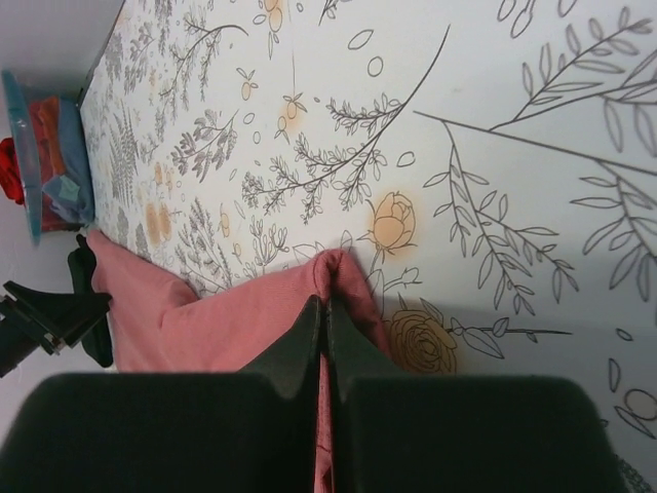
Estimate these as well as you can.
> i need the depth for the spot at x=119, y=197
Answer in mm.
455
> Estimate the distance between the camera and the spot at x=234, y=14. Answer in mm.
185
> Estimate depth: the spot at x=278, y=175. Answer in mm.
174
> Is the spot at x=385, y=336 farther from the camera than the spot at x=152, y=271? True or false?
False.
